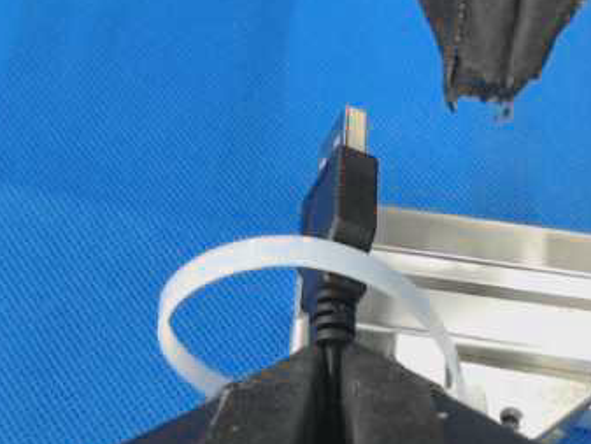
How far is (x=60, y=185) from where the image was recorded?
255 millimetres

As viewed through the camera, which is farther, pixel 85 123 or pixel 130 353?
pixel 85 123

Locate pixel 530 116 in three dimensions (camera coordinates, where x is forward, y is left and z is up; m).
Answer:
(0.276, -0.057, 0.025)

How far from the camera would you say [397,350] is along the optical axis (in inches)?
7.89

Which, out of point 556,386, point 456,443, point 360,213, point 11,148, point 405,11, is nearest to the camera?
point 456,443

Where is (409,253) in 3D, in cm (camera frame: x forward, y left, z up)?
(21.4, -2.1, -0.6)

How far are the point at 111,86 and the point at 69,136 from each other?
1.7 centimetres

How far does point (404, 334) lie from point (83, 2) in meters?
0.134

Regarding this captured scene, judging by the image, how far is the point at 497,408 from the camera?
0.201 meters

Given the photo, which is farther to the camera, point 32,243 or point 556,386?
point 32,243

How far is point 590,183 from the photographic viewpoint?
0.265 m

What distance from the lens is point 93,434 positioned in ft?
0.724

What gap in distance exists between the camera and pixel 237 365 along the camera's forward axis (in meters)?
0.231

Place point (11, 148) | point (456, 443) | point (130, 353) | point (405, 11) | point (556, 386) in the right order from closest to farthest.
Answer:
1. point (456, 443)
2. point (556, 386)
3. point (130, 353)
4. point (11, 148)
5. point (405, 11)

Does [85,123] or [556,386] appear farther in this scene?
[85,123]

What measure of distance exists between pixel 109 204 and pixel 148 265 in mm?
18

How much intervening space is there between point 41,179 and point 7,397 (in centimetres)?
5.4

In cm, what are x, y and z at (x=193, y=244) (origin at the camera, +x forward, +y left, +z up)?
(24.8, 2.2, -0.5)

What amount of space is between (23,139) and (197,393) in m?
0.076

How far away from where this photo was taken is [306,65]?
28.1cm

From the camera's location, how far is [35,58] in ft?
0.908

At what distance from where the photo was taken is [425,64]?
0.283 meters

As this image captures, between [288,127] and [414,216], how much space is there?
61mm
